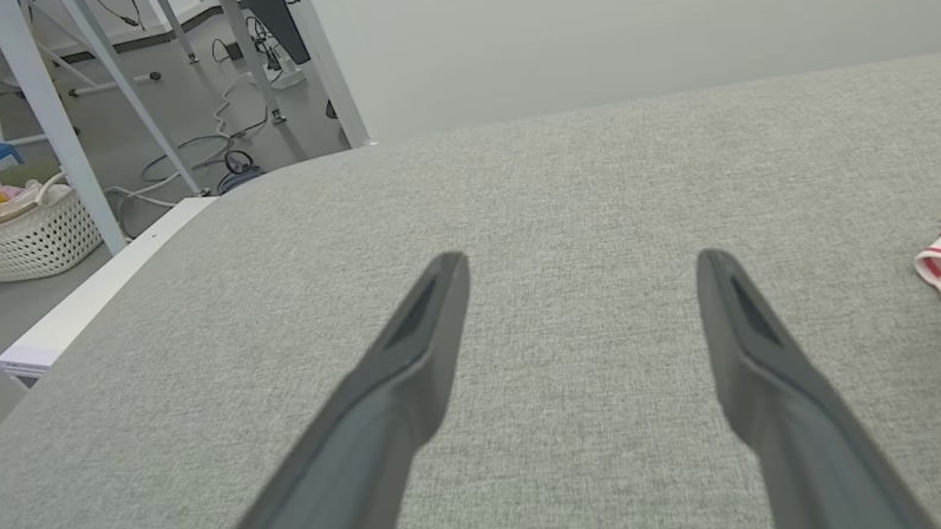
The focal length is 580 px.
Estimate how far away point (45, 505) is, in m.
0.23
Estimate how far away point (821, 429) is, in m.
0.07
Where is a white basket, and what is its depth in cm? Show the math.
Location: (36, 242)
Opposite edges: (7, 218), (46, 276)
Apparent span = √((46 − 7)² + (276 − 218)²) = 70 px
Actual span ≈ 13.4 cm
Distance from the camera = focal length × actual span / apparent span = 580 × 13.4 / 70 = 111.0 cm
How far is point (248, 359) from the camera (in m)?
0.27
